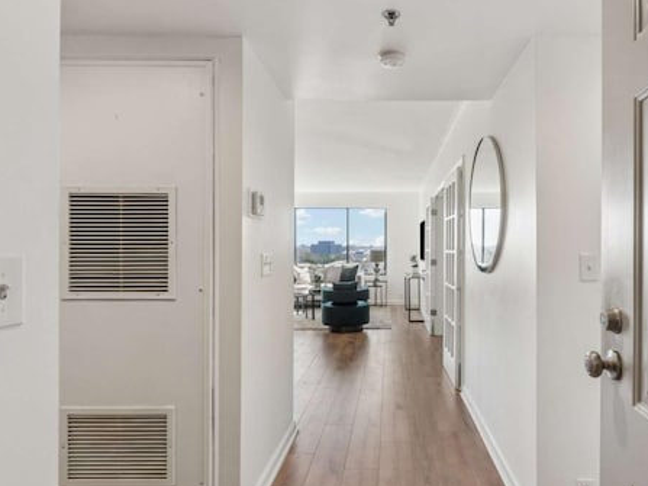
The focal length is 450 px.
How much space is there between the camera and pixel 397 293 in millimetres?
9818

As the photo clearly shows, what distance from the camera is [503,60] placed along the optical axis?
85.4 inches

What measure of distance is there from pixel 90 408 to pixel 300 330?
5.08 metres

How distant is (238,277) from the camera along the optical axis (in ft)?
6.76

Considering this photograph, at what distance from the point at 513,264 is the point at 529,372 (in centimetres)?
55

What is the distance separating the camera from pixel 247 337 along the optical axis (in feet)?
6.95

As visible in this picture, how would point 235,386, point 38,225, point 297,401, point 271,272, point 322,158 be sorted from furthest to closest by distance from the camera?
point 322,158 > point 297,401 > point 271,272 > point 235,386 > point 38,225

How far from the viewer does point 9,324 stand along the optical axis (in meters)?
0.75

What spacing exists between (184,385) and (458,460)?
162 cm

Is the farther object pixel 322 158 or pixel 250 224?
pixel 322 158

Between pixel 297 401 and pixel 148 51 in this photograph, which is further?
pixel 297 401

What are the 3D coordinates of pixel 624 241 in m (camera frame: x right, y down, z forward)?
(0.60, 0.00, 0.83)

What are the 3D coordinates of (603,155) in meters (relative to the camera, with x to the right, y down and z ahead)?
(0.62, -0.19, 0.94)

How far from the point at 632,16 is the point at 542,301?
4.34 ft

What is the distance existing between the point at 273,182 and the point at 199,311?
908mm

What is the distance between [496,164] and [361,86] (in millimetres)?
896

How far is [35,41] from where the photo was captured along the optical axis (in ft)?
2.71

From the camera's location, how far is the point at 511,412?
2.26 m

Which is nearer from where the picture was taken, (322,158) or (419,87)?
(419,87)

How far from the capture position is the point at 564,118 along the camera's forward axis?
1.89 meters

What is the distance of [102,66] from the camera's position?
6.96ft

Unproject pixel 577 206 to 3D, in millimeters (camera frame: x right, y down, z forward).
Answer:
(1122, -161, 1881)

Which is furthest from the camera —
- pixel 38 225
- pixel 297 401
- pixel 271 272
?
pixel 297 401
